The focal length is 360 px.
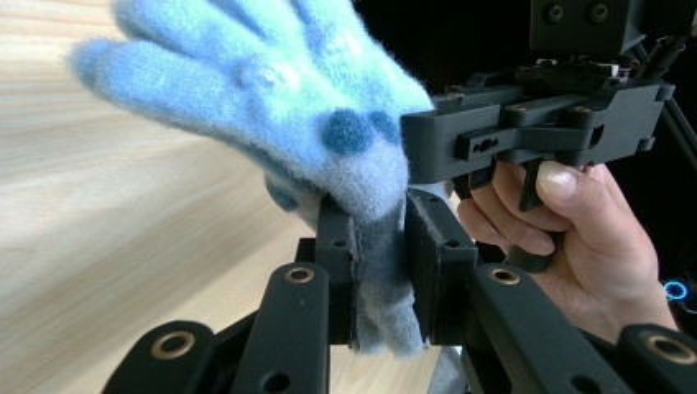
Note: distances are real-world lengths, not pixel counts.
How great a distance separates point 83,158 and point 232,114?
0.154 metres

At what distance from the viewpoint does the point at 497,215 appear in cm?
20.2

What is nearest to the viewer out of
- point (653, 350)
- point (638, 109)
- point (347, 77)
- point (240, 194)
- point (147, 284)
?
point (653, 350)

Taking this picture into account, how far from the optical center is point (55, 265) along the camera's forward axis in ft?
0.506

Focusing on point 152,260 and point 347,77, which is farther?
point 152,260

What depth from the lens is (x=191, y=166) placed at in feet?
0.735

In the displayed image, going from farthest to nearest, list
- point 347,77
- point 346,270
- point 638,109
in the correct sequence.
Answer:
point 638,109
point 347,77
point 346,270

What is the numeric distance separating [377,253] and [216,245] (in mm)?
157

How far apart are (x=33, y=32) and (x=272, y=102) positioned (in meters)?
0.201

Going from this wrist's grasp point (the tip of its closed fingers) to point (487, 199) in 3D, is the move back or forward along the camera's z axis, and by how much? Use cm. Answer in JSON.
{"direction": "forward", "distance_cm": 9.1}

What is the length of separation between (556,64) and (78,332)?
10.11 inches

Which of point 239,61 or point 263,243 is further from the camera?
point 263,243

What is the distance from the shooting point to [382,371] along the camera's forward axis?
10.47 inches

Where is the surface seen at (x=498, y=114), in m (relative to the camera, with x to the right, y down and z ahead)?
(0.054, -0.030, 0.128)

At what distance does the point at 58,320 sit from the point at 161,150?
0.105 meters

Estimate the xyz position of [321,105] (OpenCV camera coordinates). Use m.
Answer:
(-0.006, -0.021, 0.081)

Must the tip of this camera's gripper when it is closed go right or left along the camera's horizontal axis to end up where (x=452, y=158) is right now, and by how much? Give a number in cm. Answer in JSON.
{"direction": "right", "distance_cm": 2.7}

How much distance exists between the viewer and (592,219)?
0.163 m

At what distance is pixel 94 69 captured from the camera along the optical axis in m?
0.071

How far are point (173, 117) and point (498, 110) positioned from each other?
0.105 m

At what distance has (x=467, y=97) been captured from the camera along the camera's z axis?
0.470 ft

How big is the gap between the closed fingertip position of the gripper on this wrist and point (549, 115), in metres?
0.079

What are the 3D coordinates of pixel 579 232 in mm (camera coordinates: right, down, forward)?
(117, 18, 180)

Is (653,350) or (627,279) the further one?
(627,279)

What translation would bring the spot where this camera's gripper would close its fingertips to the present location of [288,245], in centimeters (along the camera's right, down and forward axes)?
(-5.2, 2.7, 14.1)

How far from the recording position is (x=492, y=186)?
0.666 ft

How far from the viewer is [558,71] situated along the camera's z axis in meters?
0.175
